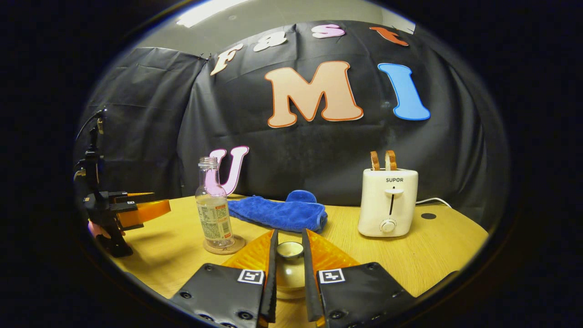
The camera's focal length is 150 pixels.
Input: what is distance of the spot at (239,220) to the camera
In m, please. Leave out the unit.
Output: 0.43
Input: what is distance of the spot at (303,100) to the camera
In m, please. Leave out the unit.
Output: 0.54
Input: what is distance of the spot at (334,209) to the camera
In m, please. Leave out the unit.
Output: 0.55
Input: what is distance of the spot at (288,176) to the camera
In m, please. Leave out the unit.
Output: 0.67
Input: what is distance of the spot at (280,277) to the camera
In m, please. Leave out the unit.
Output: 0.08
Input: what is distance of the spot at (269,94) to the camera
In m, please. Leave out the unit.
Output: 0.61
